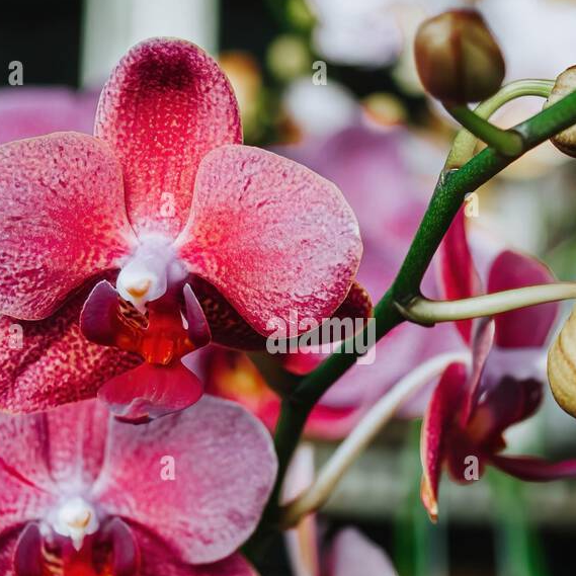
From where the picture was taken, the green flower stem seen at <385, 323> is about 26.0 cm away.
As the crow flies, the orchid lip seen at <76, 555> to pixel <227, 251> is 5.6 cm.
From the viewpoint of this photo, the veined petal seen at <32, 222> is 25.0 cm away.
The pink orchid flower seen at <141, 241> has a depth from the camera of 26.0 cm.
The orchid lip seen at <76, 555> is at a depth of 26.9 cm.
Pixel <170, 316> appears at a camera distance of 25.2 cm.
